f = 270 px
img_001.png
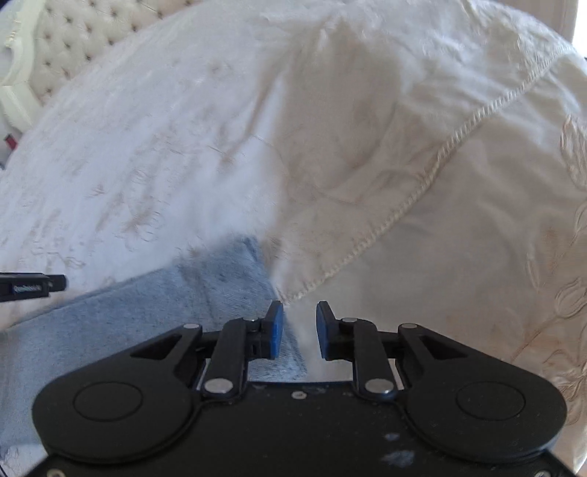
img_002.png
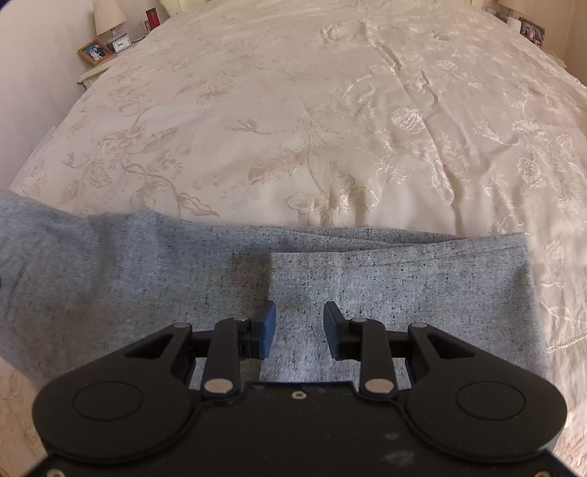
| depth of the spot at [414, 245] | 8.6 inches |
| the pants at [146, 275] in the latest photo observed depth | 8.4 inches |
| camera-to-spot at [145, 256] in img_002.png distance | 8.5 inches |
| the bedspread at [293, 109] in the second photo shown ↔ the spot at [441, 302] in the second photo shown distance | 11.4 inches |
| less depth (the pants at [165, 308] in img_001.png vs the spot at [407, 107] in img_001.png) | the spot at [407, 107] in img_001.png |
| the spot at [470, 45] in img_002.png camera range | 20.5 inches |
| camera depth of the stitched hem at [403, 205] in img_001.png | 7.2 inches |
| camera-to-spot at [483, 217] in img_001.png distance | 5.1 inches |
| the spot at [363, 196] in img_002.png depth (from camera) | 9.9 inches |
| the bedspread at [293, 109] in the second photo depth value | 13.1 inches |
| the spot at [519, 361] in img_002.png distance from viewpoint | 6.2 inches |
